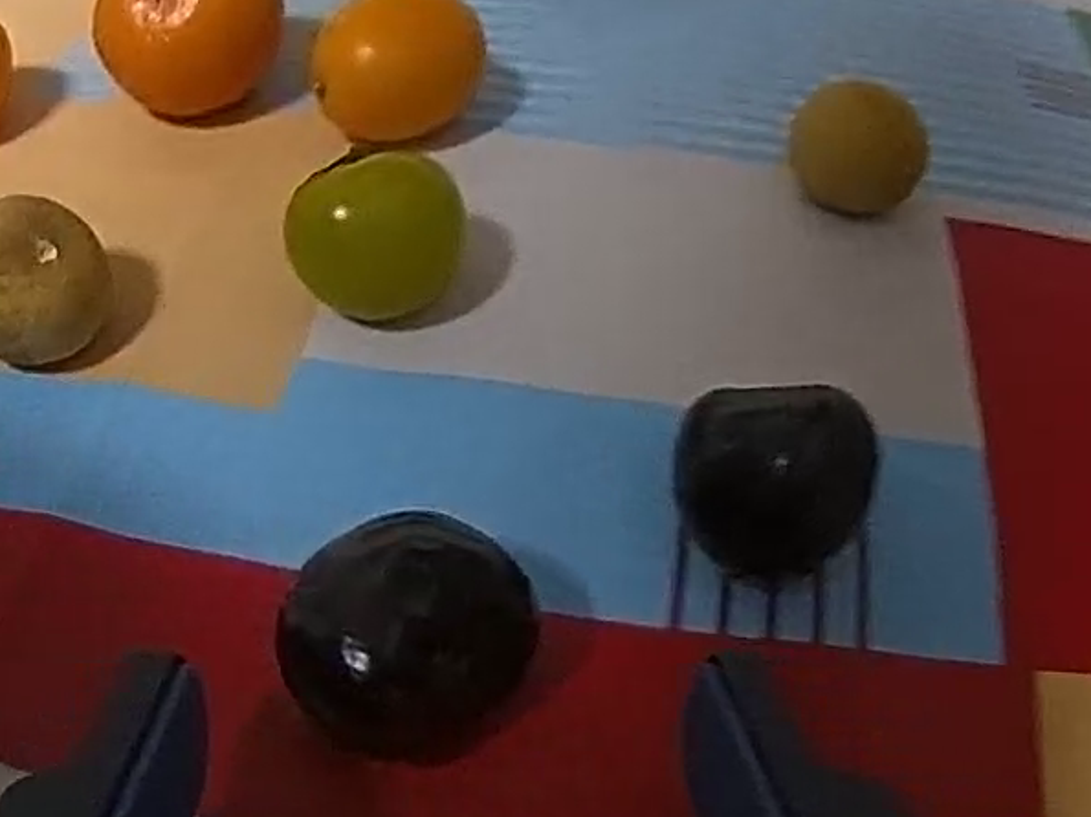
Would you need to add to the olive-yellow fruit at (860, 138)'s x-coordinate to reach the centre's x? Format: JSON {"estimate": "no"}
Suppose the picture is mirrored left-to-right. Is the dark fruit at (411, 627) then to the right or left of the olive-yellow fruit at (860, 138)? Format: JSON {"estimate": "right"}
